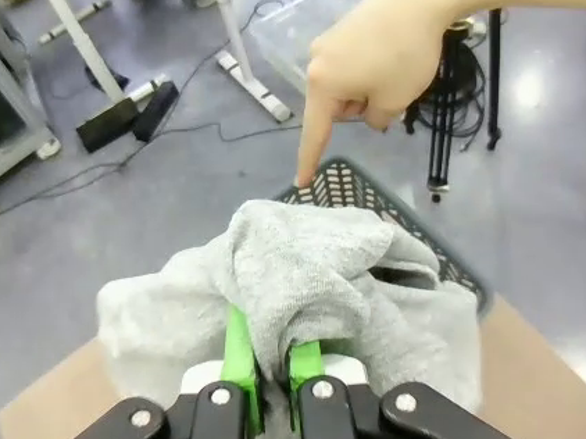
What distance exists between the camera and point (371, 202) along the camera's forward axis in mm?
520

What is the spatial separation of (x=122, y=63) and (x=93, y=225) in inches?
35.94

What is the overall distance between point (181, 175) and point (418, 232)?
1.510 m

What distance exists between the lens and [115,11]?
2.562m

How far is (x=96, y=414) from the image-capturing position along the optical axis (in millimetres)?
545

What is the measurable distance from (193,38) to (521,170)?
1591 millimetres

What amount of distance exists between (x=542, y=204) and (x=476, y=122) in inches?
15.49

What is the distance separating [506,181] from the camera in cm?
158.7

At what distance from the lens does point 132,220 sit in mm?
1804

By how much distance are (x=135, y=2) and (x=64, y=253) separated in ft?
5.124

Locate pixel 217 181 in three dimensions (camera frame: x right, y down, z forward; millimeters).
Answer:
(-274, -137, 1817)

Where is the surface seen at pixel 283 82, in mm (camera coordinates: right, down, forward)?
(-37, -557, 2015)

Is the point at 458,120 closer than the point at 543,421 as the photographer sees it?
No

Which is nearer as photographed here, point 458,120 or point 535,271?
point 535,271

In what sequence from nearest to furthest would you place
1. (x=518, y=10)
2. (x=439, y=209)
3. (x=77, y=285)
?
(x=439, y=209)
(x=77, y=285)
(x=518, y=10)

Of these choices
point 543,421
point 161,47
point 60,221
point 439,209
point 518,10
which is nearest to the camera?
point 543,421

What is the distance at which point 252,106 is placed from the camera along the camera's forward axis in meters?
1.973

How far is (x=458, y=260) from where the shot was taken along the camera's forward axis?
42.8 cm

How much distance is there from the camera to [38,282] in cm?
174.0

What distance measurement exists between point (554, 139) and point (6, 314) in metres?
2.127

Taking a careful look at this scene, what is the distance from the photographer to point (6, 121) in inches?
75.64

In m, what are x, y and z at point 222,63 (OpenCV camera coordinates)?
(-0.303, -0.669, 2.092)

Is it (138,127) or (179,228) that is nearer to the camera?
(179,228)
